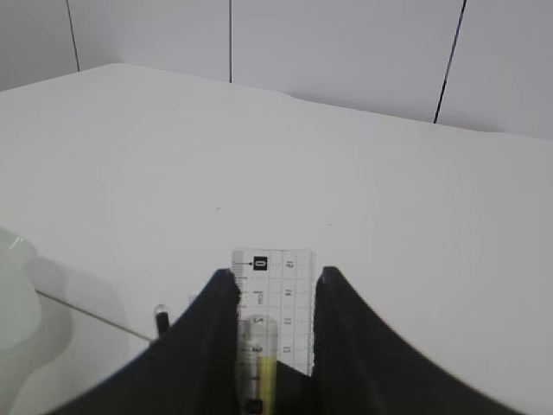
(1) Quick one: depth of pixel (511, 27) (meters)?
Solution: Around 0.641 m.
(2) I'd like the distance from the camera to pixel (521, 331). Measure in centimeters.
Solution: I'd estimate 32.3 cm.
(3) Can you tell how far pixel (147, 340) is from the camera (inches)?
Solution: Pixel (147, 340) sits about 11.7 in away.
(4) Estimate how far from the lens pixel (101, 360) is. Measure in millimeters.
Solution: The camera is 282 mm from pixel (101, 360).
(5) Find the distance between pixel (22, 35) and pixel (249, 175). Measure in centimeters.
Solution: Around 90.5 cm, point to point.
